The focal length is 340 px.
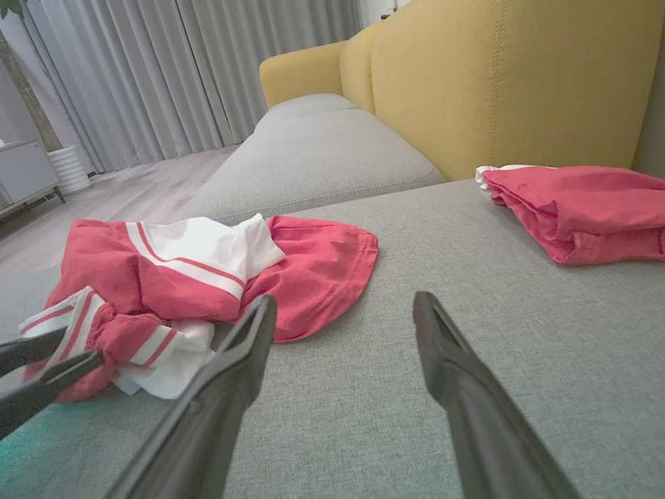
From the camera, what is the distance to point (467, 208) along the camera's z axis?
0.375 meters

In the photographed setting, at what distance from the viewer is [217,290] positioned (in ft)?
0.770

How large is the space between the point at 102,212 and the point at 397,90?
6.739ft

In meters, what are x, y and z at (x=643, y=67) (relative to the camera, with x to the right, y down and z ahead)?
(0.497, -0.292, 0.534)

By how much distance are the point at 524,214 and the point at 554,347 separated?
0.130 meters

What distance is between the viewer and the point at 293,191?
65.6cm

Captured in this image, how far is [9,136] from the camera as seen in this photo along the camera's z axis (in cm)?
265.6

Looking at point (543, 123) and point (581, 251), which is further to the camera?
point (543, 123)

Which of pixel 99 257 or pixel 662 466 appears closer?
pixel 662 466

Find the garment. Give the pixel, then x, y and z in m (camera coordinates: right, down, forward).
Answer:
[194, 277], at (-0.097, 0.020, 0.243)

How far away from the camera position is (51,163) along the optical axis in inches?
104.61

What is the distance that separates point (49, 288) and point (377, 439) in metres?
0.410

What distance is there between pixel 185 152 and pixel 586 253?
394.9cm

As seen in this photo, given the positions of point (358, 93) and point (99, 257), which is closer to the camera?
point (99, 257)

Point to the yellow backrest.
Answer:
(505, 83)

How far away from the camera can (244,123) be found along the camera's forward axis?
357.0cm

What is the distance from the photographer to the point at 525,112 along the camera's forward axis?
0.561 metres

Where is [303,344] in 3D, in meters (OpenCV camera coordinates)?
(-0.019, 0.064, 0.227)

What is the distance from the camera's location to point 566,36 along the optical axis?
0.510 metres
